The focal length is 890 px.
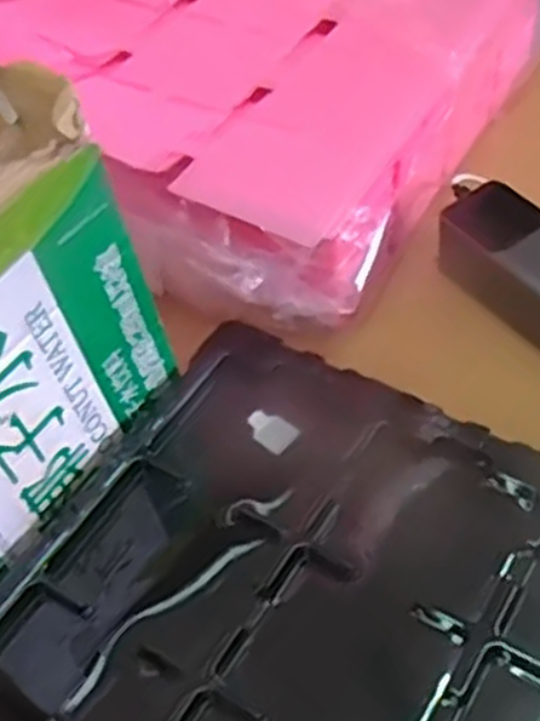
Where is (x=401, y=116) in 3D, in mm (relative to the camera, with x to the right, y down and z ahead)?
(79, -147, 534)

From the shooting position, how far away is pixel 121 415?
19.69 inches

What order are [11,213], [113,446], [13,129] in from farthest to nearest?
[113,446] > [13,129] > [11,213]

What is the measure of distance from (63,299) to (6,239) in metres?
0.052

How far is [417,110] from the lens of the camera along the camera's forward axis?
538mm

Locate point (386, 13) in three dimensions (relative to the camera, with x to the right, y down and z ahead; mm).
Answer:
(75, -222, 570)

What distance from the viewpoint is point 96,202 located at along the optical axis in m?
0.418

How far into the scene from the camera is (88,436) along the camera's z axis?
1.592 feet

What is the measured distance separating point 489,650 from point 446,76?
32.9 centimetres

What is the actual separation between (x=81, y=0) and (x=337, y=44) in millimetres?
181

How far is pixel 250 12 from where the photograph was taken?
1.950 ft

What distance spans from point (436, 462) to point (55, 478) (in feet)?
0.660

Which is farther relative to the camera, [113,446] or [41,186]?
[113,446]

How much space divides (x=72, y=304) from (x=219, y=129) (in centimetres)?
14.4

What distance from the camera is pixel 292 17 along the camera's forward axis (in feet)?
1.914

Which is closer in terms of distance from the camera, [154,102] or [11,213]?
[11,213]

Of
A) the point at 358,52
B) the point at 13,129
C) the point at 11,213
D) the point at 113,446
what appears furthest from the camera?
the point at 358,52

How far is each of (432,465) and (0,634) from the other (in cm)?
23.2

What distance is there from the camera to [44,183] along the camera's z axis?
39.0cm

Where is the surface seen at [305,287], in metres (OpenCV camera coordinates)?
(0.022, -0.044, 0.536)

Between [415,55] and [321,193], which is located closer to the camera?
[321,193]

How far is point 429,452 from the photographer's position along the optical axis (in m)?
0.472

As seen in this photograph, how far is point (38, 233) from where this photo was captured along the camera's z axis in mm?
398
